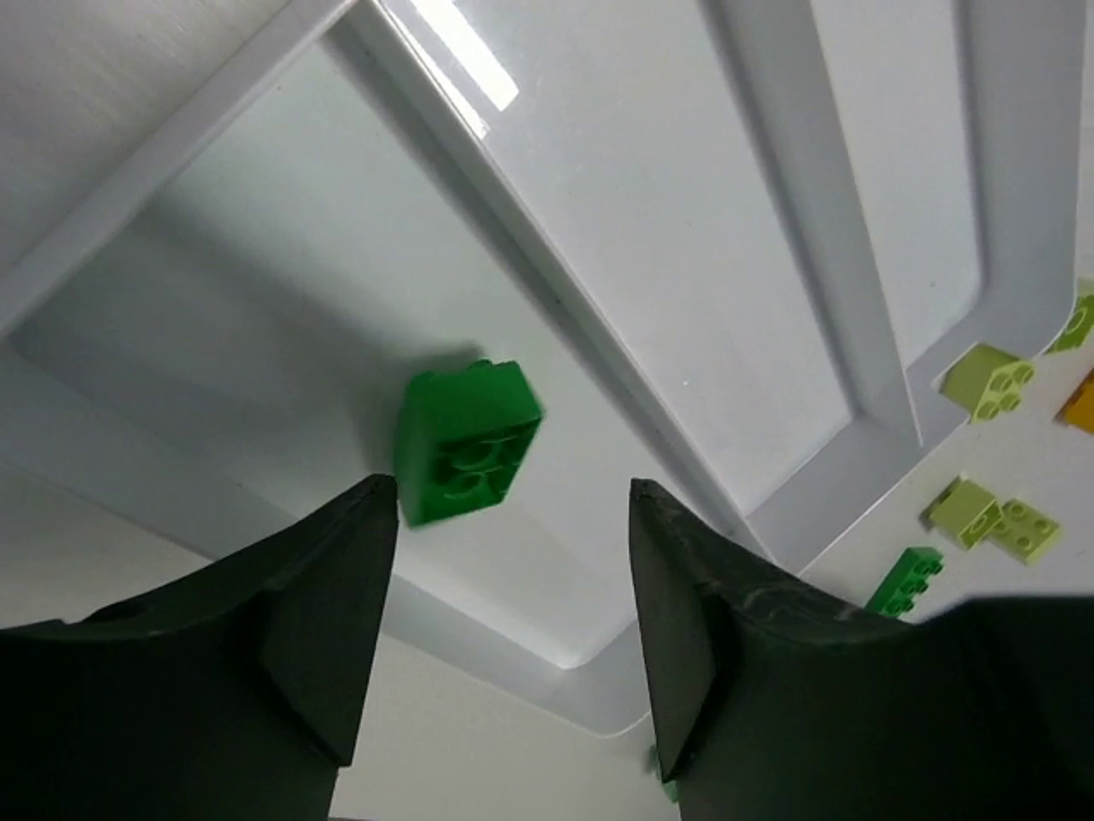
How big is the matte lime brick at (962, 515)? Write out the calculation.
True size ≈ 3.3 cm
Opposite edges: (947, 534), (984, 489)
Size in pixels = √((984 − 947)² + (534 − 489)²) = 58 px
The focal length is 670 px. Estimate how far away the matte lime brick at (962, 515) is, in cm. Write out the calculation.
Depth = focal length × true size ÷ size in pixels = 670 × 3.3 ÷ 58 = 38.1 cm
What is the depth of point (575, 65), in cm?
16.3
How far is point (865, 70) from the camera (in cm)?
20.5
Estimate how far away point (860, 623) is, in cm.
7.1
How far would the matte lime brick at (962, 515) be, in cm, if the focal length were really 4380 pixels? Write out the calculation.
Depth = focal length × true size ÷ size in pixels = 4380 × 3.3 ÷ 58 = 249.2 cm
